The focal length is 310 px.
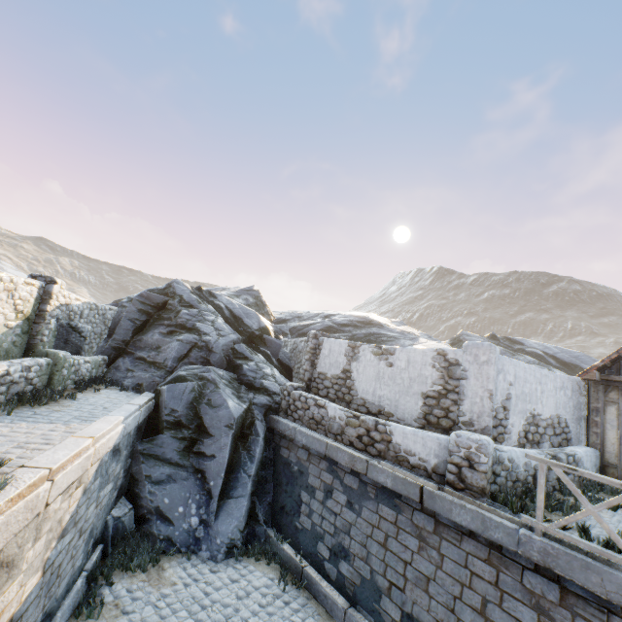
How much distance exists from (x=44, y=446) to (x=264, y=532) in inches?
256

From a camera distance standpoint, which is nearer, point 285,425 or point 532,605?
point 532,605

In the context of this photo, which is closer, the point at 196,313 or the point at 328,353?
the point at 328,353

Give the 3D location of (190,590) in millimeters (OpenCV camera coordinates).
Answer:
(-2685, 6201, 6902)

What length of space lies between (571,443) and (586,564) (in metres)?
6.05

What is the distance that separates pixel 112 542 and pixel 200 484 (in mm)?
2299

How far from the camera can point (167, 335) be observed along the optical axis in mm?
12156

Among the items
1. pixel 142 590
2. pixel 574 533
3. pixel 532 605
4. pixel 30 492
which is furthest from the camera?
pixel 142 590

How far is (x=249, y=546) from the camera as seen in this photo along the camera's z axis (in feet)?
27.8

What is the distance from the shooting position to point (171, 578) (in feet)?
23.4

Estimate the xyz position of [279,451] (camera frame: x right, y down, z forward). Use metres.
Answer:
(-1.04, 4.62, 10.23)

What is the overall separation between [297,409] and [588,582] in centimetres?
745

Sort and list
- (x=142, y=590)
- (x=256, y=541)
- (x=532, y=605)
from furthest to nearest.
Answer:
1. (x=256, y=541)
2. (x=142, y=590)
3. (x=532, y=605)

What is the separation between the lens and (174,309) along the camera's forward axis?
1304 centimetres

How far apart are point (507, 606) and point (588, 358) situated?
1158 inches

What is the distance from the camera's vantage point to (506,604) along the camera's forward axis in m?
5.05

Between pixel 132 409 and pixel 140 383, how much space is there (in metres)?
3.31

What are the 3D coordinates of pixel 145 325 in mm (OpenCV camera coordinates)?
(-7135, 607, 13391)

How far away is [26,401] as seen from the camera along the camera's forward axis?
7207 millimetres

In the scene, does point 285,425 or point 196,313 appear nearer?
point 285,425

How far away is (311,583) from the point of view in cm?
741

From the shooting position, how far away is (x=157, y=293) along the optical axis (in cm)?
1439

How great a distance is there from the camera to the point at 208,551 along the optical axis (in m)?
8.09
